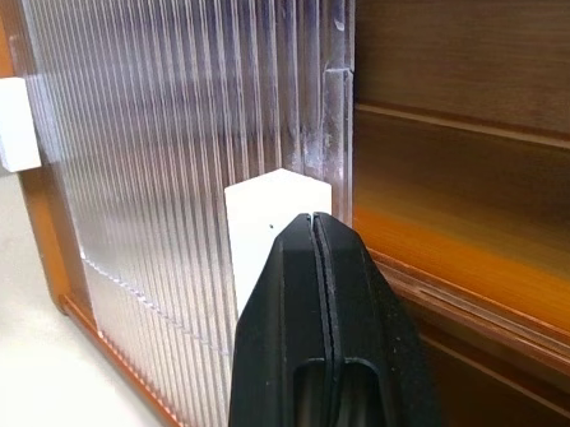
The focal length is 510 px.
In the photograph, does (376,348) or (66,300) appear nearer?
(376,348)

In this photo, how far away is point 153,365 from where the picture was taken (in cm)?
25.4

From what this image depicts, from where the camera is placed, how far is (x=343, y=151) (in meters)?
0.12

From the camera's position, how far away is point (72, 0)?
0.629 ft

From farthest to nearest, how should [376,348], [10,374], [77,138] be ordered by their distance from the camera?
1. [10,374]
2. [77,138]
3. [376,348]

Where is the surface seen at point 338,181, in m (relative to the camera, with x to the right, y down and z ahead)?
(0.013, -0.008, 0.119)

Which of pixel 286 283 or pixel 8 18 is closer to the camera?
pixel 286 283

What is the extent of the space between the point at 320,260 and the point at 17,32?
23.6 cm

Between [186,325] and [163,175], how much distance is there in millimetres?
64

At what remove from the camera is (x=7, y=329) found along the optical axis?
0.34 m

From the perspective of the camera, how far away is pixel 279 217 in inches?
4.90

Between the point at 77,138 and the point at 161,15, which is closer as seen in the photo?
the point at 161,15

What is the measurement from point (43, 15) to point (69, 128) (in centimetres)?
5.0

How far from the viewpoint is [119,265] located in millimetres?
243

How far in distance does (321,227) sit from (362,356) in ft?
0.10

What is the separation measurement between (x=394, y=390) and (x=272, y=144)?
3.03 inches

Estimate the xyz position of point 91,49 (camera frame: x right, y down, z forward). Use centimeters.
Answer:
(-7.6, -6.5, 19.3)

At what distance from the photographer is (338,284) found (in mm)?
79

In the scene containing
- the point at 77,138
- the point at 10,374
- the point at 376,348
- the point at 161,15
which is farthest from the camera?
the point at 10,374

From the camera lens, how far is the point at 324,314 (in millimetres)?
75

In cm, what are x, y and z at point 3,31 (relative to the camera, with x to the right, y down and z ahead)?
(-15.1, -9.8, 26.0)

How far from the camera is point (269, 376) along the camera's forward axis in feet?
0.22
